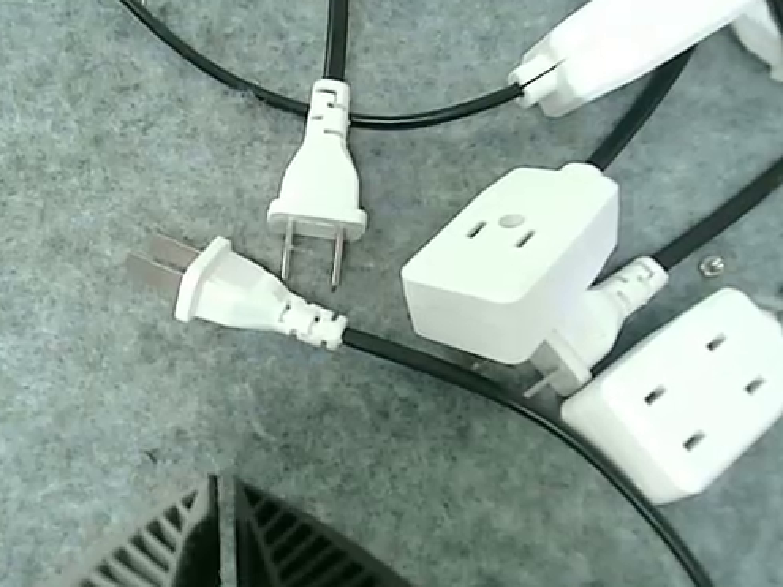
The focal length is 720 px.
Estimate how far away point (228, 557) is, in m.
0.137
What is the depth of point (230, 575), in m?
0.136
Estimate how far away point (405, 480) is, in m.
0.143
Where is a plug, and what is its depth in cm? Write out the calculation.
Position in the image: (687, 402)
Edges: (646, 338), (739, 456)
Span in pixels = sqrt((739 - 646)**2 + (456 - 338)**2) = 150 px
Actual span ~ 2.5 cm
Depth = focal length * actual span / span in pixels = 720 * 2.5 / 150 = 12.0 cm
